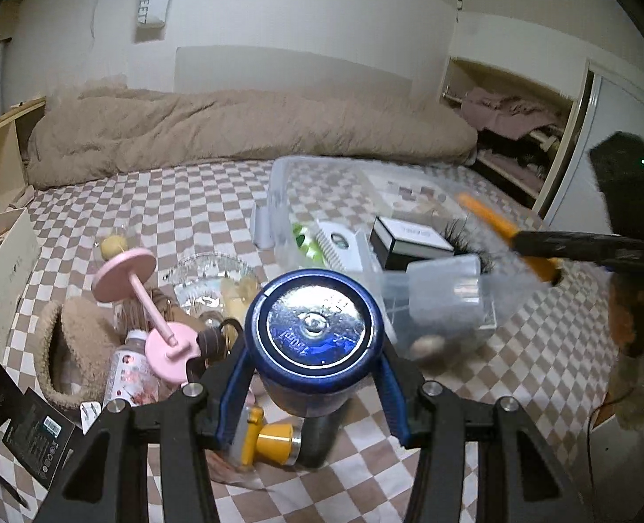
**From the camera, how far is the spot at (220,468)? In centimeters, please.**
19.2 centimeters or so.

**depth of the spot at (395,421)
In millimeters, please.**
71 millimeters.

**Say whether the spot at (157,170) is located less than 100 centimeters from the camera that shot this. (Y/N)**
Y

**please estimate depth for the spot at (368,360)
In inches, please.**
I'd say 3.5 inches.

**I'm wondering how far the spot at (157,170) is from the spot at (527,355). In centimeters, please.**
Just about 105.7 centimeters.

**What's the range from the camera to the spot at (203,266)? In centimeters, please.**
Roughly 43.3 centimeters.

